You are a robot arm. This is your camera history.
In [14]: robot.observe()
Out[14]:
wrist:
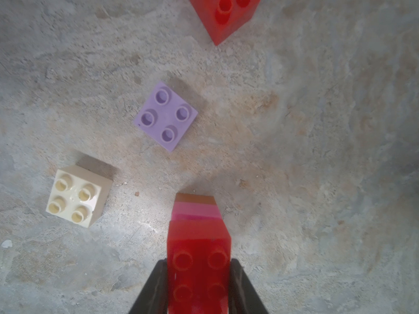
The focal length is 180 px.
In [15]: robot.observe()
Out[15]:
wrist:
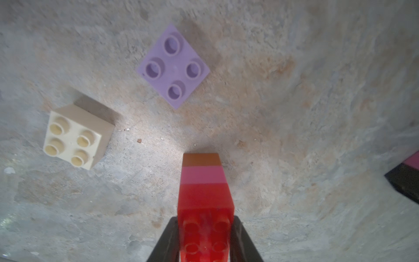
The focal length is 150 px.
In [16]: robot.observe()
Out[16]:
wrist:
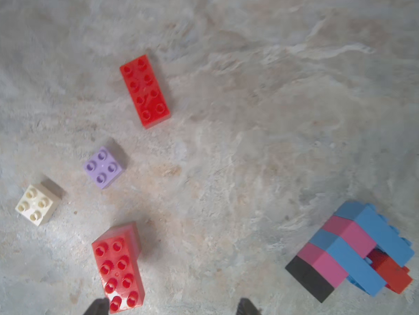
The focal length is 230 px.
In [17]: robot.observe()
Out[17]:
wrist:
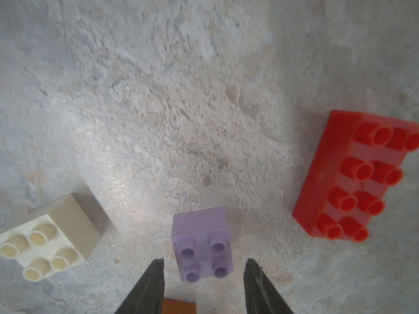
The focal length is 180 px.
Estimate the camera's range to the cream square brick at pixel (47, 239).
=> About 8.1 centimetres from the camera.
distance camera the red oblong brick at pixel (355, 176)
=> It's 8.8 centimetres away.
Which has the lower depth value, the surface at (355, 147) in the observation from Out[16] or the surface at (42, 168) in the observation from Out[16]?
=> Looks like the surface at (42, 168) in the observation from Out[16].
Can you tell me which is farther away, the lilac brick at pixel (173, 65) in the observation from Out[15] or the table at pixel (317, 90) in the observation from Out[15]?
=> The table is further.
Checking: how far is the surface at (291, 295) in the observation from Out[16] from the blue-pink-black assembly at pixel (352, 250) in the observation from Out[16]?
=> Roughly 8.0 centimetres.
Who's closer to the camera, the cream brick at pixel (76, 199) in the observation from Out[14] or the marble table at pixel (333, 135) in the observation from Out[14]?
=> The cream brick, I think.
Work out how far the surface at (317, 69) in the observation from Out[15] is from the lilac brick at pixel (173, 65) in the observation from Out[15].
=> Approximately 10.5 centimetres.
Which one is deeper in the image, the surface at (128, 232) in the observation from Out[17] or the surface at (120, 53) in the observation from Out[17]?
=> Probably the surface at (128, 232) in the observation from Out[17].
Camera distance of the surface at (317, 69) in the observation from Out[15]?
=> 10.8 centimetres, roughly.
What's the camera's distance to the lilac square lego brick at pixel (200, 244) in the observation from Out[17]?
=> The lilac square lego brick at pixel (200, 244) in the observation from Out[17] sits about 9.2 centimetres away.
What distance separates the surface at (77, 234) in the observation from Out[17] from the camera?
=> 9.2 centimetres from the camera.
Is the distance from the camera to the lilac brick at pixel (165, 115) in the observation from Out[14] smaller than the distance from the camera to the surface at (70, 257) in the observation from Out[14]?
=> Yes.
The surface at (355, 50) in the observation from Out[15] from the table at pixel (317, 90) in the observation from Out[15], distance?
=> 3.3 centimetres or so.
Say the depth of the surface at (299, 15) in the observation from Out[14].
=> Approximately 13.8 centimetres.
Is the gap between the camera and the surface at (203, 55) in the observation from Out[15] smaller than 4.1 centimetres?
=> No.
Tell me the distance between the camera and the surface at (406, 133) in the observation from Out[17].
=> Approximately 8.5 centimetres.
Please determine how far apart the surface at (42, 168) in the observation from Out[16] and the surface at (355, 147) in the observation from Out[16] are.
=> 35.5 centimetres
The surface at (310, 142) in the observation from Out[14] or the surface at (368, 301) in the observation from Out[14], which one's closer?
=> Pretty sure it's the surface at (310, 142) in the observation from Out[14].
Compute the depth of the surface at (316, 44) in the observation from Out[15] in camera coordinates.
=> Looks like 10.2 centimetres.
